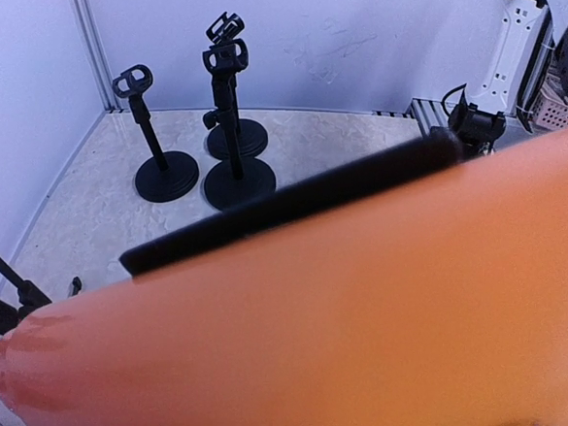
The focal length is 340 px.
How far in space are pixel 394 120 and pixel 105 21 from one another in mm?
672

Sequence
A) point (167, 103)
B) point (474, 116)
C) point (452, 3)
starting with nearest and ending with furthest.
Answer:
point (474, 116) < point (452, 3) < point (167, 103)

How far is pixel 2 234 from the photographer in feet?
1.47

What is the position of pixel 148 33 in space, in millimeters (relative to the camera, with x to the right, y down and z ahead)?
(-295, -394, 641)

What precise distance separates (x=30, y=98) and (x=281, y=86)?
531 mm

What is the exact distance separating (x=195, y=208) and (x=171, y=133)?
0.22 metres

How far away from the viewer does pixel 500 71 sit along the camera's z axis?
0.38 metres

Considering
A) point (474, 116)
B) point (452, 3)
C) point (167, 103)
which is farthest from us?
point (167, 103)

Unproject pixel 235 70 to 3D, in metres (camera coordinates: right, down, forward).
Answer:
(-0.058, -0.171, 0.386)

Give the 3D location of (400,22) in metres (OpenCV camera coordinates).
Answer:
(0.236, -0.382, 0.591)

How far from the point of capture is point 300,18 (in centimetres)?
61.0

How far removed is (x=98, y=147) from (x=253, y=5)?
0.43 metres

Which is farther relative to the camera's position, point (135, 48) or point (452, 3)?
point (135, 48)

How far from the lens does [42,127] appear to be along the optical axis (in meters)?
0.54

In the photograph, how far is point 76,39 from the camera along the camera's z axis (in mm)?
589

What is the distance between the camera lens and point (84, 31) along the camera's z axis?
0.61m

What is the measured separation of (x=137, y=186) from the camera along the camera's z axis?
54.1 cm

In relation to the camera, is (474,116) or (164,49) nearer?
(474,116)

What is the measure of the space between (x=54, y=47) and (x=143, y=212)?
1.344 feet

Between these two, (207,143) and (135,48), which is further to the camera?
(135,48)

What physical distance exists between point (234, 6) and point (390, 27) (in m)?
0.32

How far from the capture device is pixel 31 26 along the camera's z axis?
1.464ft

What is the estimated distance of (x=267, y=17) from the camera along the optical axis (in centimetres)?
61.4
